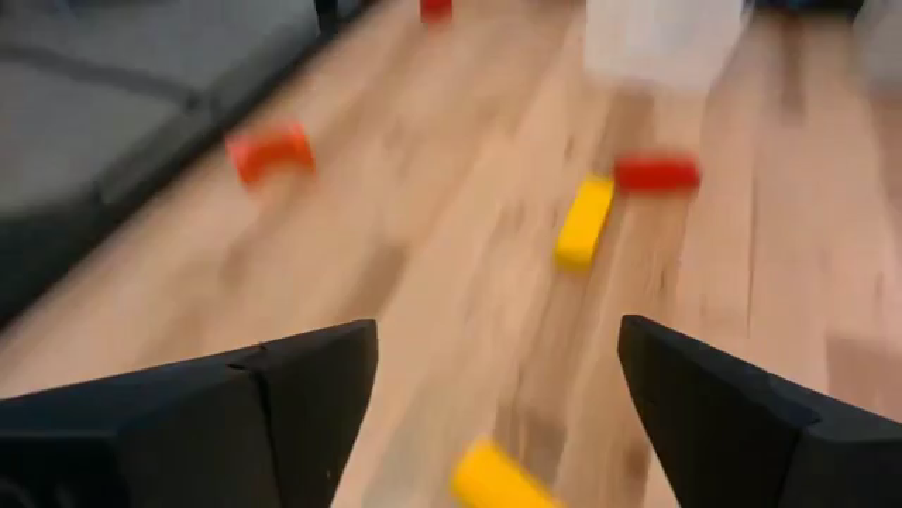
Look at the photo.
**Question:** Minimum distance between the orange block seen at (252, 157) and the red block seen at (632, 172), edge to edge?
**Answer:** 25.5 centimetres

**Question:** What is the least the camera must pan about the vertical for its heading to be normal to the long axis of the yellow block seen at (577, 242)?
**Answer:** 65°

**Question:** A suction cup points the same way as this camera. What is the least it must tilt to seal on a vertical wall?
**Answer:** 52°

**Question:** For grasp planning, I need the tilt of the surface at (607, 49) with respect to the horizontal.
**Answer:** 88°

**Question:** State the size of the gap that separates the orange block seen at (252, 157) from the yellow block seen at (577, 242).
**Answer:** 21.9 centimetres

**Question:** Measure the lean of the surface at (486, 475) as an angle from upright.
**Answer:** 88°

